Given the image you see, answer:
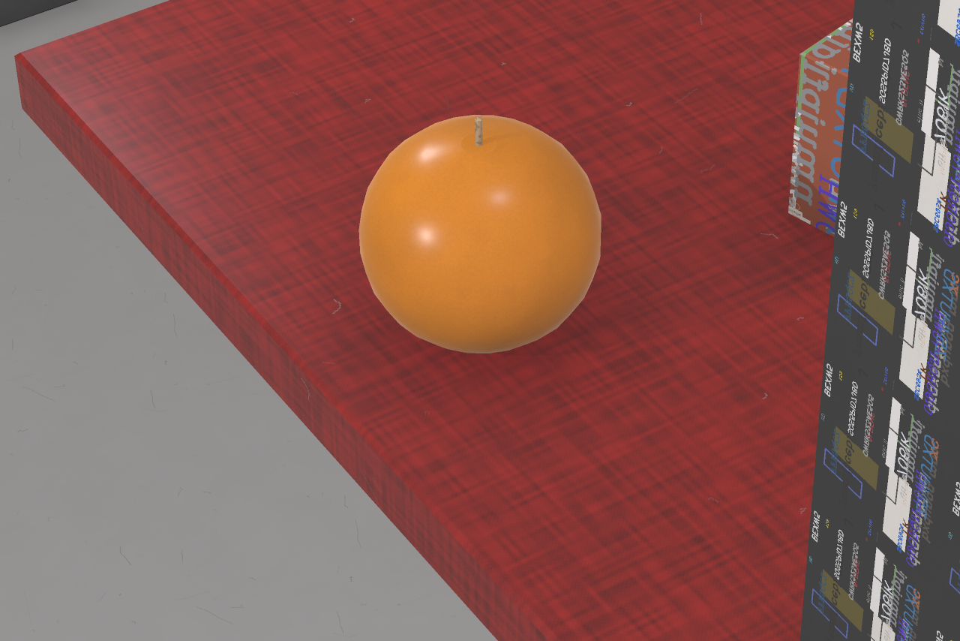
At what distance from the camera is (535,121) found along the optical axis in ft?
3.55

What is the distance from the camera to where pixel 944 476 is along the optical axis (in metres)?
0.72

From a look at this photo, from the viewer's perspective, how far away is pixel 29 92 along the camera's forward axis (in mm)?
1124

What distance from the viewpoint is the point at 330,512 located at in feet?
7.42

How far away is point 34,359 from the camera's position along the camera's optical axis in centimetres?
241.4

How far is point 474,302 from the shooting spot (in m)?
0.93

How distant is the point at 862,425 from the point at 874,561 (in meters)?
0.04

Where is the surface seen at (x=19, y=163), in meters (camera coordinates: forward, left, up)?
(2.631, 0.434, 0.148)

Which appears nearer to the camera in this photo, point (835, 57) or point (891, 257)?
point (891, 257)

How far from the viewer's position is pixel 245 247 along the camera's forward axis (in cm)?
102.4

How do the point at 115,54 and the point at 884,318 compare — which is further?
the point at 115,54

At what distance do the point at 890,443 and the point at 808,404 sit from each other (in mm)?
216

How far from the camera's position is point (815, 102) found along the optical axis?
3.262 feet

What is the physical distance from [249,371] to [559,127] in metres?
1.34

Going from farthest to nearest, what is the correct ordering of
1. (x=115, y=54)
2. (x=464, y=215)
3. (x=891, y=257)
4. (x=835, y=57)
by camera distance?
(x=115, y=54) → (x=835, y=57) → (x=464, y=215) → (x=891, y=257)

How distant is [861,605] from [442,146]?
0.24m

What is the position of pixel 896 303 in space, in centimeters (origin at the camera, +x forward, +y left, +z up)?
(71.1, -10.6, 0.4)

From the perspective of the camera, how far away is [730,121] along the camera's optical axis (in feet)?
3.54

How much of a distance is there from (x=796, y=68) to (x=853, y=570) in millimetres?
368

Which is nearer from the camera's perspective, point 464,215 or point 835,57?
point 464,215

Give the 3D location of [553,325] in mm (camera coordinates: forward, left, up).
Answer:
(955, -25, -2)

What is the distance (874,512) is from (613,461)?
0.19 m

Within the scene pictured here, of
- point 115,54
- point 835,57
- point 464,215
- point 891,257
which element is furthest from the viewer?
point 115,54
